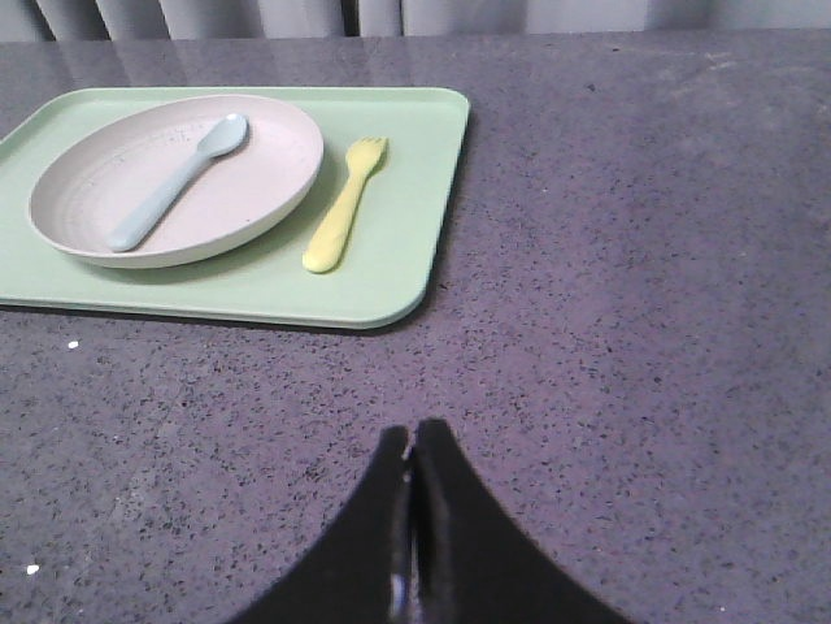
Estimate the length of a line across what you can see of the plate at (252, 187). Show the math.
Real size ≈ 19.2 cm
Edges: (34, 227), (322, 139)
Size in the image = sqrt((322 - 34)^2 + (227 - 139)^2) = 301 px
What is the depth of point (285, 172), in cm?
46.8
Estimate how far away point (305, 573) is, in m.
0.07
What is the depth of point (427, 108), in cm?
52.1
